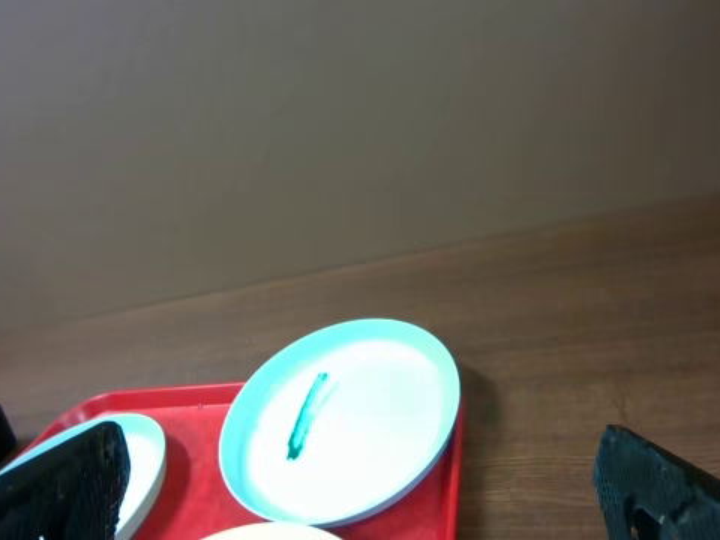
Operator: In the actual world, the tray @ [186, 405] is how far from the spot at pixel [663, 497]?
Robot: 454 mm
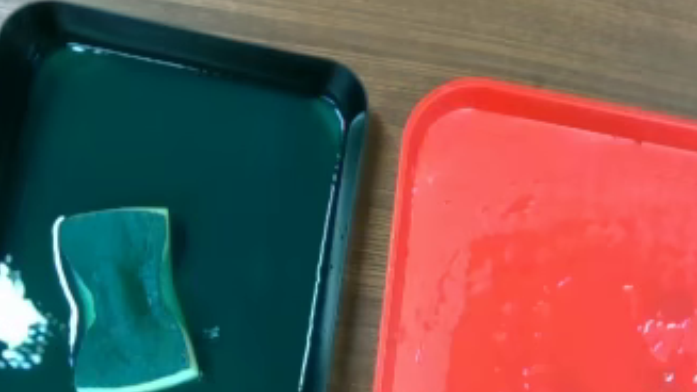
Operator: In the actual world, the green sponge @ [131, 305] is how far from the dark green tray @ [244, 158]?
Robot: 99 mm
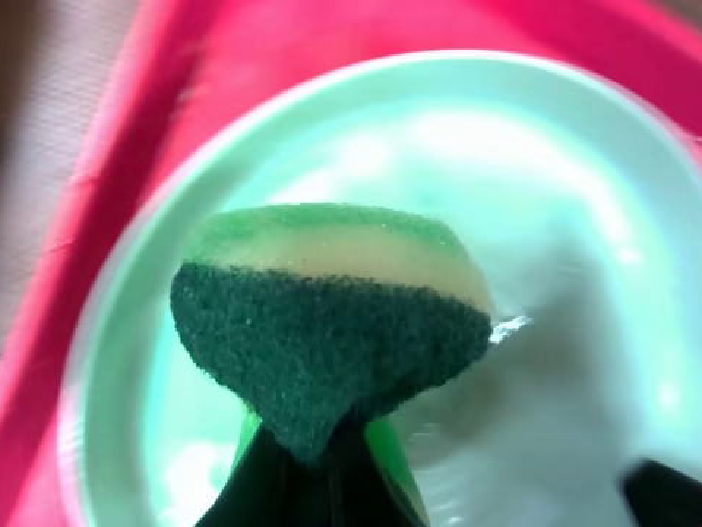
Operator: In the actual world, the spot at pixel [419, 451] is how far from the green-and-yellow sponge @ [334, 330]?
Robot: 99 mm
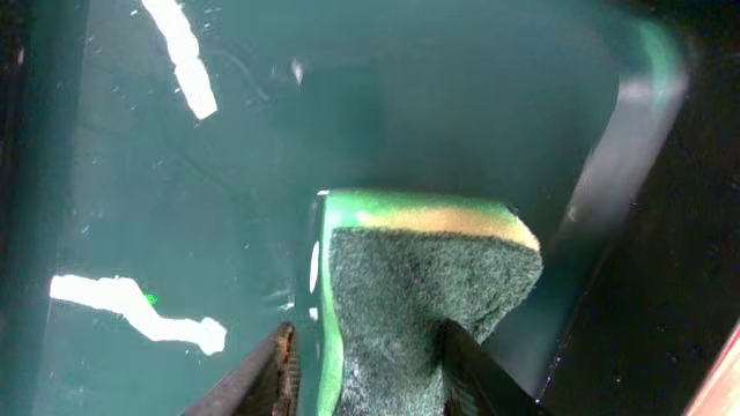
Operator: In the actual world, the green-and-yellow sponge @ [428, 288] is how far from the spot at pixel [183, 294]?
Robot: 74 mm
